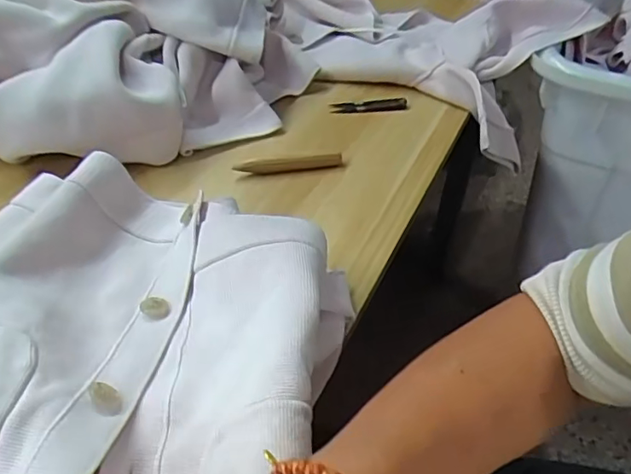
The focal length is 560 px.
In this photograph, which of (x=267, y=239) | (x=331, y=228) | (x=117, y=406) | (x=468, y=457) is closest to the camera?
(x=468, y=457)

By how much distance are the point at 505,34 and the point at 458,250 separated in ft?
3.29

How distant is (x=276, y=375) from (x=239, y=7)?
579 mm

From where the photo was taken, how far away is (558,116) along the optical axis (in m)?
0.77

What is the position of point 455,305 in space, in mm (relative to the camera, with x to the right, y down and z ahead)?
(362, 177, 1434)

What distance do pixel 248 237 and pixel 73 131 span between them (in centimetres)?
26.1

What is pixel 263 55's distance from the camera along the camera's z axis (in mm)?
740

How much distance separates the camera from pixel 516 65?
29.74 inches

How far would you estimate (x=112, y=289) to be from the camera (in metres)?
0.44

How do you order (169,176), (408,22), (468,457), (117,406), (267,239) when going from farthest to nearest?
(408,22)
(169,176)
(267,239)
(117,406)
(468,457)

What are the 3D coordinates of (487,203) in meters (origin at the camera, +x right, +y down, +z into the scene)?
(0.543, -0.107, 1.755)

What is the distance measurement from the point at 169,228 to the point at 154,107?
0.557 ft

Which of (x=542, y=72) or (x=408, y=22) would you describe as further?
(x=408, y=22)

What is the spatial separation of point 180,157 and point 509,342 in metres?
0.46

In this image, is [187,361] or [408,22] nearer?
[187,361]

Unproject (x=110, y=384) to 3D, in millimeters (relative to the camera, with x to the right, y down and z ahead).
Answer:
(-131, 94, 355)

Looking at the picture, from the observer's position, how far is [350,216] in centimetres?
55.9

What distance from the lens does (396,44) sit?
2.801 ft

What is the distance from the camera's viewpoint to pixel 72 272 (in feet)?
1.43

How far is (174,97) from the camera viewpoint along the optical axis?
2.020 ft

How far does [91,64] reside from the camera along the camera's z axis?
0.58 meters

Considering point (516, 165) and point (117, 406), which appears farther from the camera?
point (516, 165)

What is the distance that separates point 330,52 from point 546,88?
1.023 ft
